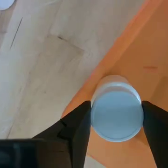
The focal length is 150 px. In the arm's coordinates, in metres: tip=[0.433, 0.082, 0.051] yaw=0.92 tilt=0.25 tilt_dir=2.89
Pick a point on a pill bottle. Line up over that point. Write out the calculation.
Pill bottle: at (116, 114)
Where the gripper would land: (119, 109)
Gap right in the picture ≈ -0.002 m
Gap up in the picture ≈ -0.001 m
Picture right, in the arm's axes = (cos(yaw), sin(yaw)) = (cos(0.92), sin(0.92)) = (0.606, 0.796)
Picture up, in the arm's axes = (-sin(yaw), cos(yaw)) = (-0.796, 0.606)
Move = gap right * picture right + gap up * picture up = -0.002 * (0.606, 0.796) + (-0.001) * (-0.796, 0.606) = (0.000, -0.002) m
Target = tip + move = (0.433, 0.082) + (0.000, -0.002) = (0.433, 0.080) m
Length of the move = sqrt(0.000^2 + (-0.002)^2) = 0.002 m
Lined up to begin with (within 0.02 m)? 0.002 < 0.02, so yes
